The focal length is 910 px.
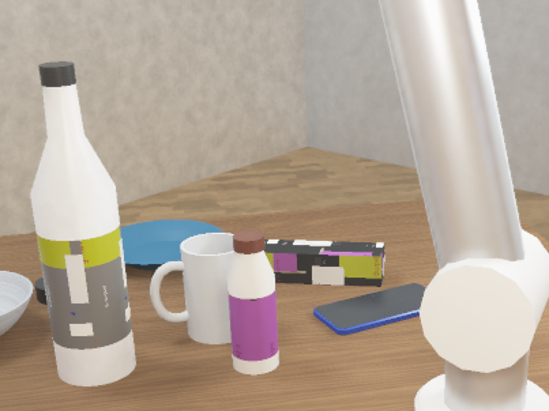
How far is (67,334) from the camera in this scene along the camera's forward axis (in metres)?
0.86

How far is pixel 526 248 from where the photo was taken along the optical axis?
71.2cm

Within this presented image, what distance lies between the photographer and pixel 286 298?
105.4cm

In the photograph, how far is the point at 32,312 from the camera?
3.447 ft

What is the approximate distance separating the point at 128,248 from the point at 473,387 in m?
0.62

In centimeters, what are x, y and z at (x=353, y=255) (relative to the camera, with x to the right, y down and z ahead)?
(9.3, 5.9, 106.7)

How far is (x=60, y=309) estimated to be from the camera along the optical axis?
2.817ft

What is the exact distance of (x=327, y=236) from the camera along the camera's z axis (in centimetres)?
124.8

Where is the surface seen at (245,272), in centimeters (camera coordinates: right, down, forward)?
(-2.7, 6.4, 85.5)

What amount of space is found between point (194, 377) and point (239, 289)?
4.08 inches

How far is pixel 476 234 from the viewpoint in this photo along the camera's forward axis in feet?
2.21

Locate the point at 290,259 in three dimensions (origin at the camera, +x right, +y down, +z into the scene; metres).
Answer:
(0.020, 0.065, 1.084)

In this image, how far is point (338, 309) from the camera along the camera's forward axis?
39.33 inches

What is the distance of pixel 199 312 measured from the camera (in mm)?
944
